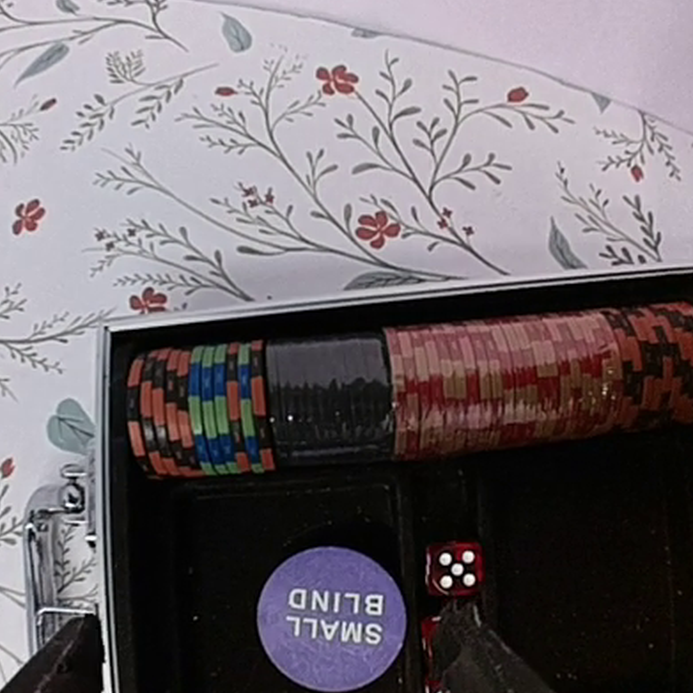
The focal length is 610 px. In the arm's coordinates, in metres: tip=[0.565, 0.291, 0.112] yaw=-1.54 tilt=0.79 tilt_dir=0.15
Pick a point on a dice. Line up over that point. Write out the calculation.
Dice: at (454, 566)
Where the gripper would land: (305, 600)
Offset right in the picture ≈ 0.045 m
Offset up in the picture ≈ 0.008 m
Picture right, in the arm's axes = (cos(yaw), sin(yaw)) = (cos(-1.54), sin(-1.54)) = (0.031, -1.000)
Picture up, in the arm's axes = (-sin(yaw), cos(yaw)) = (1.000, 0.031)
Move = offset right · picture right + offset up · picture up = 0.045 · (0.031, -1.000) + 0.008 · (1.000, 0.031) = (0.009, -0.045) m
Goal = tip + move = (0.565, 0.291) + (0.009, -0.045) = (0.574, 0.246) m
Length of the move = √(0.009² + (-0.045)²) = 0.046 m
Lined up to begin with (within 0.02 m)? 0.046 ≥ 0.02, so no
